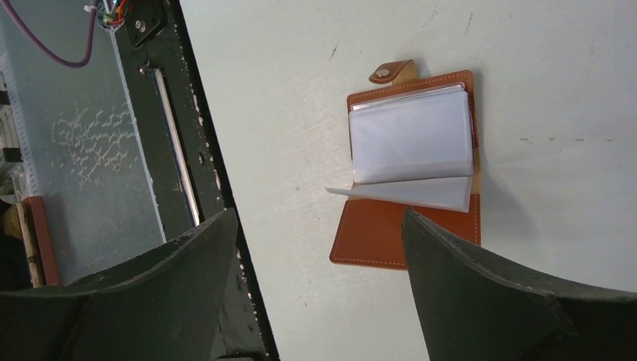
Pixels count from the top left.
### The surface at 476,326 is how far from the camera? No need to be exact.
8 centimeters

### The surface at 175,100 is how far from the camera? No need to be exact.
41 centimeters

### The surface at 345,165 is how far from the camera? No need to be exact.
30 centimeters

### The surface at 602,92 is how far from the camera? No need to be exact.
21 centimeters

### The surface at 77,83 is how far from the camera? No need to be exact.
52 centimeters

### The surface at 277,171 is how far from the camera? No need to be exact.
34 centimeters

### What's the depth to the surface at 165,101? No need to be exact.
41 centimeters

